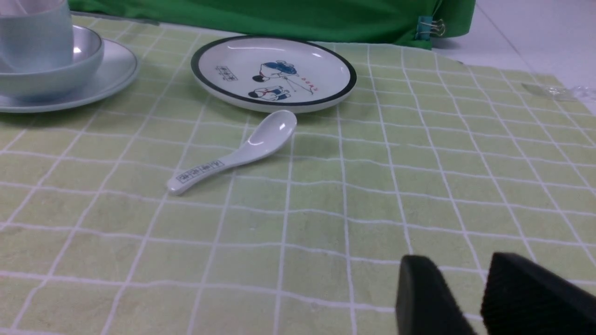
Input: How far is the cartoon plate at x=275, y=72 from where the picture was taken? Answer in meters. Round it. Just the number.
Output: 0.51
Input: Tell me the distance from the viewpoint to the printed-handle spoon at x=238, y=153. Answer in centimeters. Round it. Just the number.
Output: 38
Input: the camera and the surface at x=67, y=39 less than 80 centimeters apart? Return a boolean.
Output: True
